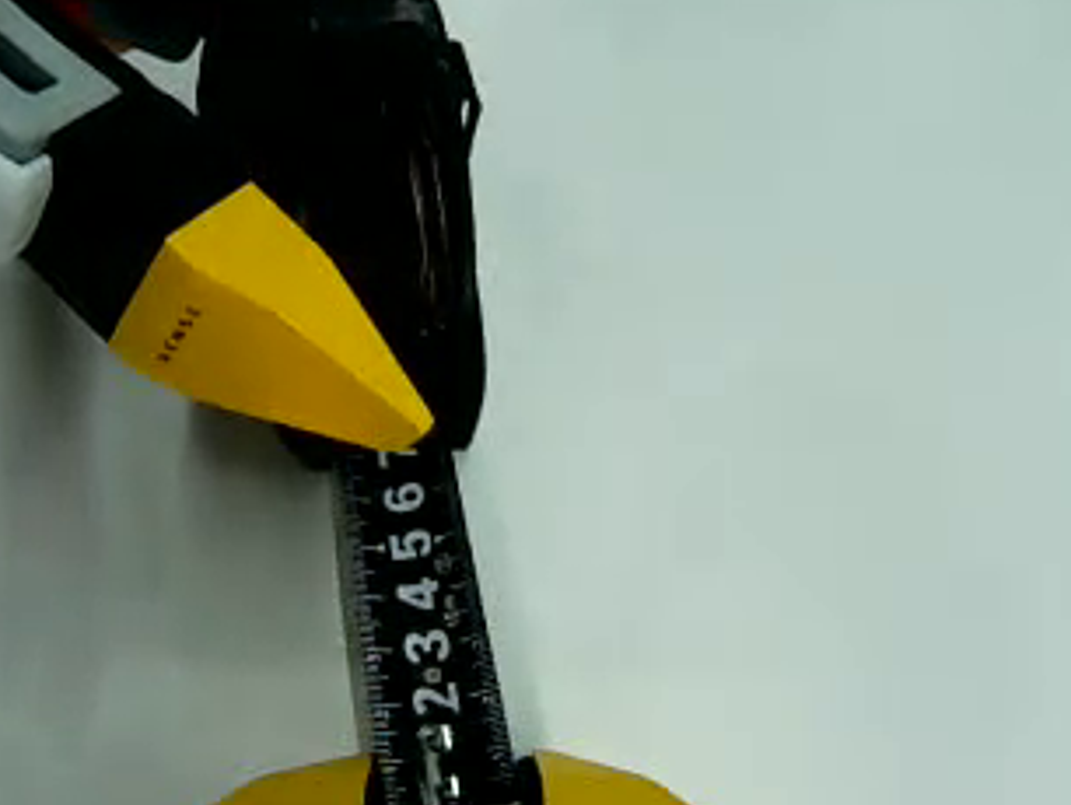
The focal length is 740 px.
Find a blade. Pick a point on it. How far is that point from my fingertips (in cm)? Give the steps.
Where the fingertips would meet: pixel (477, 729), depth ~ 12.5 cm
Blade: pixel (418, 614), depth ~ 12.0 cm
Forward = object depth - fingertip depth = 12.0 - 12.5 = -0.5 cm
Right of the fingertips ~ -1.0 cm
Down from the fingertips ~ -2.4 cm
Total distance = sqrt(forward**2 + right**2 + down**2) = sqrt((-0.5)**2 + (-1.0)**2 + (-2.4)**2) = 2.6 cm
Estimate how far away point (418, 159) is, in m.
0.116
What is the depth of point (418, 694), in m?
0.113
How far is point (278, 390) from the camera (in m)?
0.108
